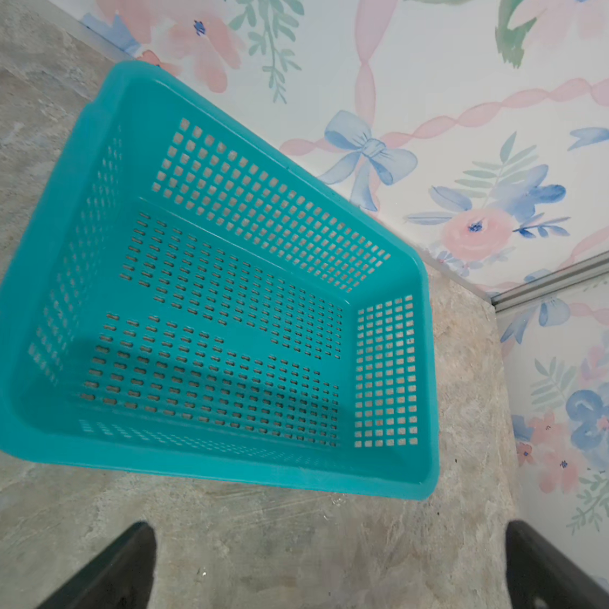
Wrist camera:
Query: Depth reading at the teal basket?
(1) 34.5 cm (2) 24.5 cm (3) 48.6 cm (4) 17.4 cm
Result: (1) 34.5 cm
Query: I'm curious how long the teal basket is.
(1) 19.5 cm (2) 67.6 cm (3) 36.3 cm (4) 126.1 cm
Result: (3) 36.3 cm
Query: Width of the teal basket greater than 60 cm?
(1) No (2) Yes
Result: (1) No
